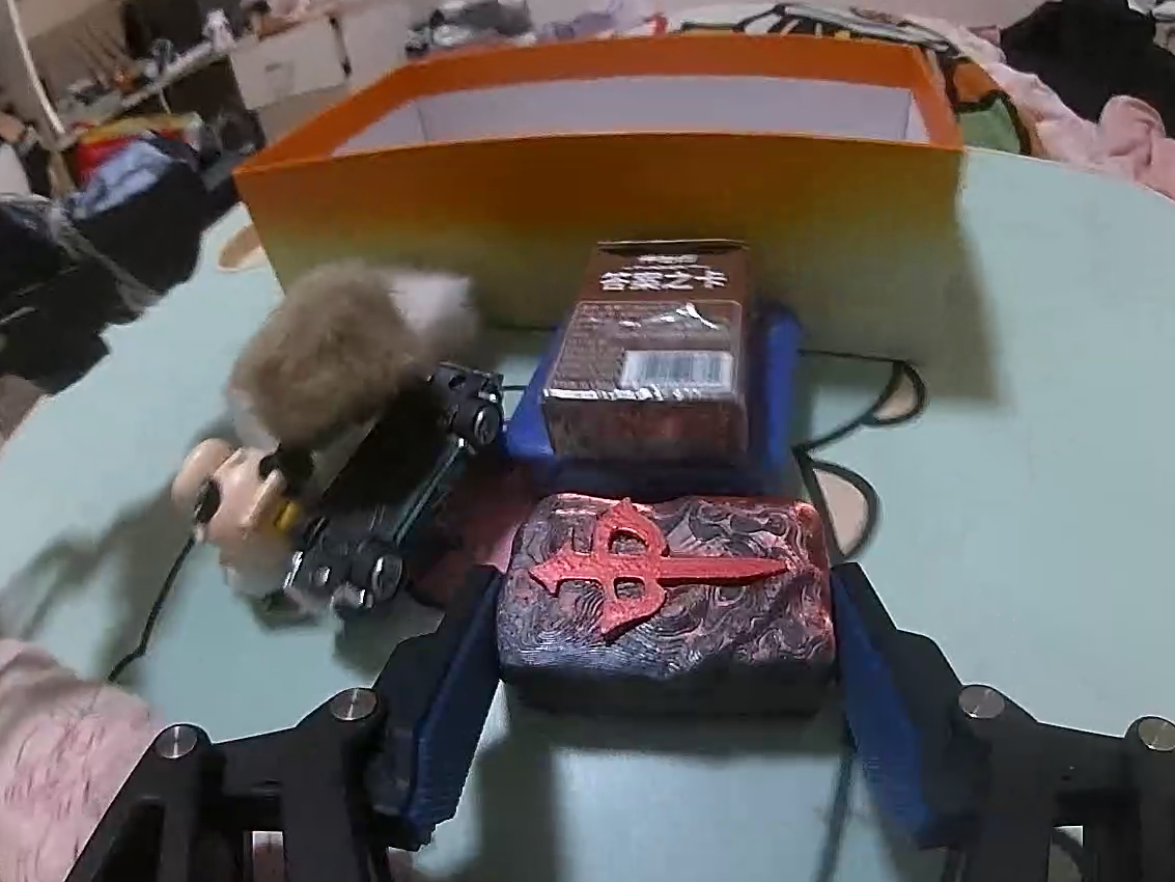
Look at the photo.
Does the brown card box at (649, 375) measure less than 8 centimetres from side to side?
(a) No
(b) Yes
b
If I'm looking through this camera, how far away is the brown card box at (649, 375)?
(a) 12.6 centimetres
(b) 19.1 centimetres
a
